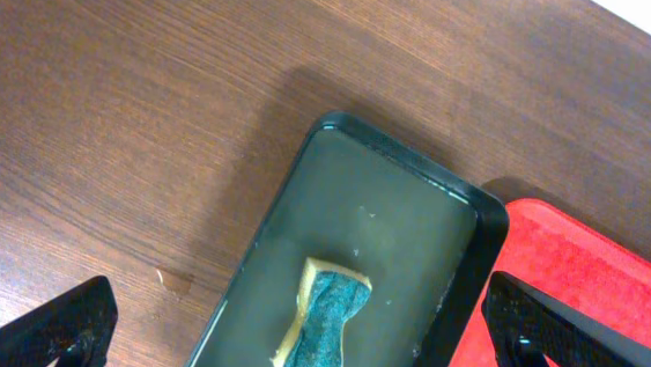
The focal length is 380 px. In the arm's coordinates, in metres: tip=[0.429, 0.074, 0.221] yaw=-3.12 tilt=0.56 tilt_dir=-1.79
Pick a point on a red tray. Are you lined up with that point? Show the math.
Red tray: pixel (557, 254)
Spot straight below the gripper: (262, 225)
Gap right in the image ≈ 0.286 m
Gap up in the image ≈ -0.031 m
Image right, in the arm's axes = (cos(yaw), sin(yaw)) = (cos(-3.12), sin(-3.12)) = (-1.000, -0.022)
Image up, in the arm's axes = (-sin(yaw), cos(yaw)) = (0.022, -1.000)
Move = gap right * image right + gap up * image up = 0.286 * (-1.000, -0.022) + (-0.031) * (0.022, -1.000) = (-0.287, 0.025) m
Target = tip + move = (0.429, 0.074) + (-0.287, 0.025) = (0.142, 0.099) m
Length of the move = sqrt((-0.287)^2 + 0.025^2) = 0.288 m
Lined up (within 0.02 m)? 0.288 >= 0.02, so no
